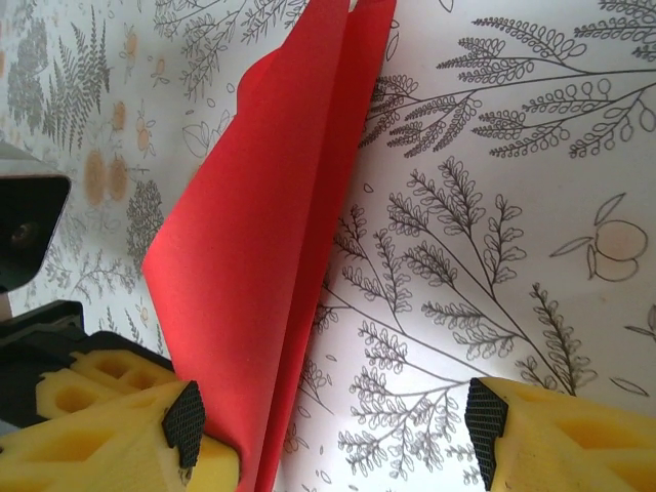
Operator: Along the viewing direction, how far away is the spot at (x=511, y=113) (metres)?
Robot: 0.100 m.
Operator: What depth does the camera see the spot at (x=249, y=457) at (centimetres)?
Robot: 12.7 cm.
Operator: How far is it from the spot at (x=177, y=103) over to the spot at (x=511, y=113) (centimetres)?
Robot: 16.8 cm.
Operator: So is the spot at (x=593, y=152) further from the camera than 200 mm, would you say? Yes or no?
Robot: No.
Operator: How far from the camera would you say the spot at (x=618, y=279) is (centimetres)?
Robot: 8.7 cm.
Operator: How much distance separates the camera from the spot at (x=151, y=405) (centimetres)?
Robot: 7.8 cm.
